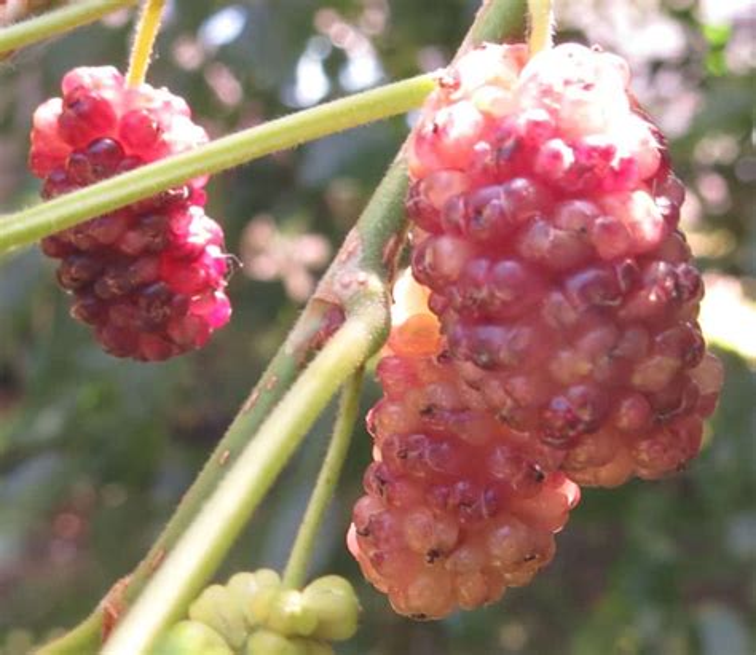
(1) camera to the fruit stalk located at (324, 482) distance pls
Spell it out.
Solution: Fourteen centimetres
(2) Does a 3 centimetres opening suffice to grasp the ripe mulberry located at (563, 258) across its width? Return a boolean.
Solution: True
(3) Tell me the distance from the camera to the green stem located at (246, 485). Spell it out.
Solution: Twelve centimetres
